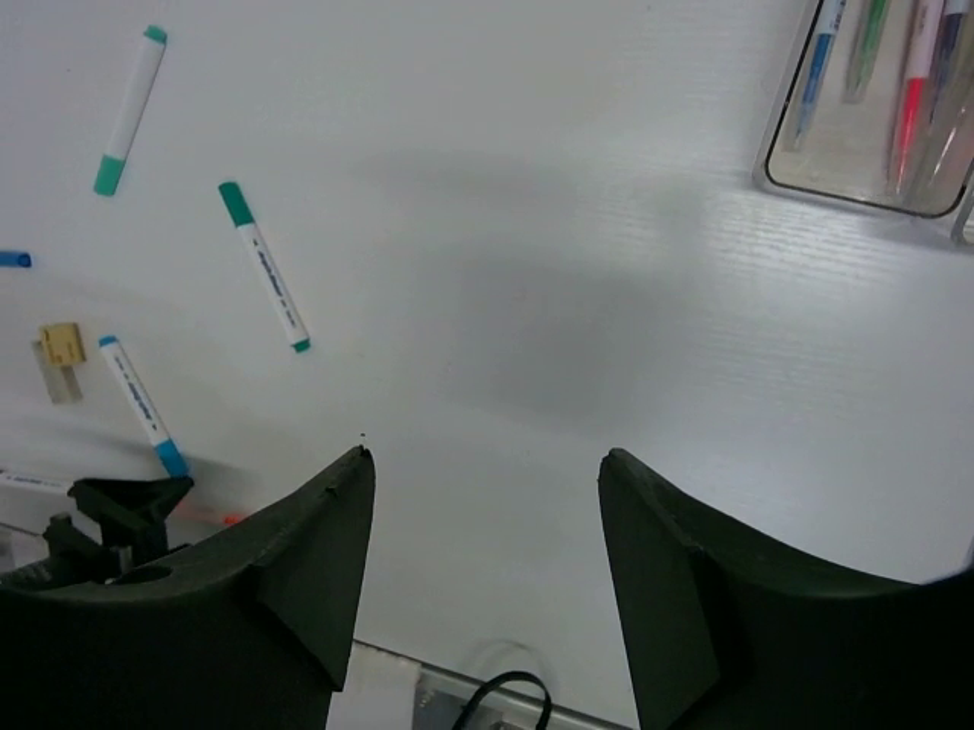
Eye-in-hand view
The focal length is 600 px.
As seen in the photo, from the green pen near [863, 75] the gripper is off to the left.
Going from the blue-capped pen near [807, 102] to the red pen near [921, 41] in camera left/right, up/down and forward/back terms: 44mm right, 20mm up and 20mm back.
